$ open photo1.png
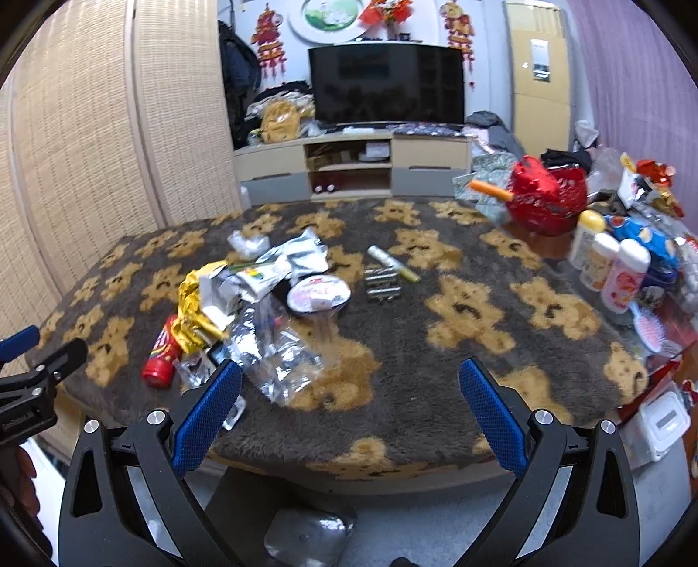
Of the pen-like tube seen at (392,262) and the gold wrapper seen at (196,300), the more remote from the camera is the pen-like tube.
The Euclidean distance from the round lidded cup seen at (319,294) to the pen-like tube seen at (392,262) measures 117 mm.
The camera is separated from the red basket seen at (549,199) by 381 mm.
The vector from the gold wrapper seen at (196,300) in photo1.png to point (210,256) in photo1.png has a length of 247 mm.
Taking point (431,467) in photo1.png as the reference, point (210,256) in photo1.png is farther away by 258 mm.
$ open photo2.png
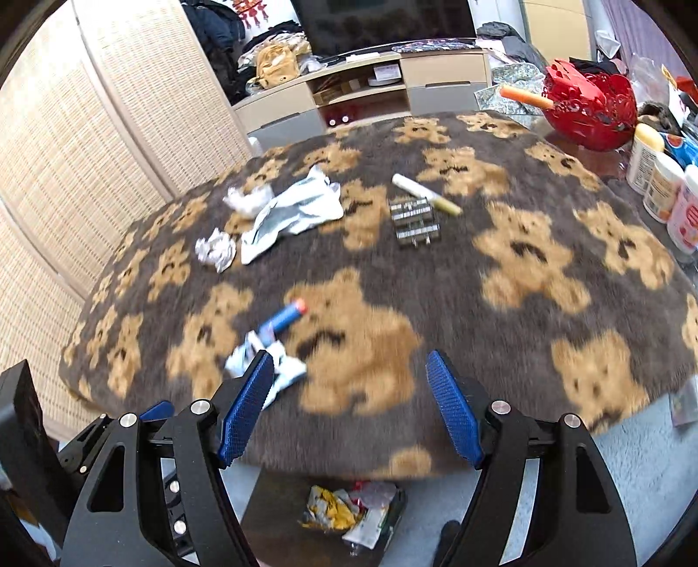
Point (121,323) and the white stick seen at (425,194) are 477 mm apart.
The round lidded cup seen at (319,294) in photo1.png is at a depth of 307 mm.
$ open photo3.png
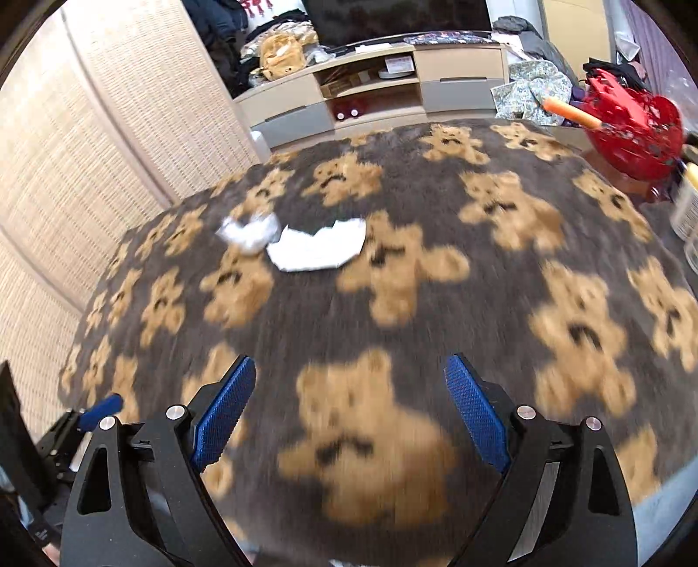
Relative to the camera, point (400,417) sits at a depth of 156 mm.
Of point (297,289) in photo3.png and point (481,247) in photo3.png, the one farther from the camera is point (297,289) in photo3.png.
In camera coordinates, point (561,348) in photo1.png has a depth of 221 mm.
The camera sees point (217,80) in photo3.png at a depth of 715 mm.
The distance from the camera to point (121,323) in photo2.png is 317 mm.
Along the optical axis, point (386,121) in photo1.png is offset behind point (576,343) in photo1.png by 1368 mm.
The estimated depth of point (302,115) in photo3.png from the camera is 1227 mm.
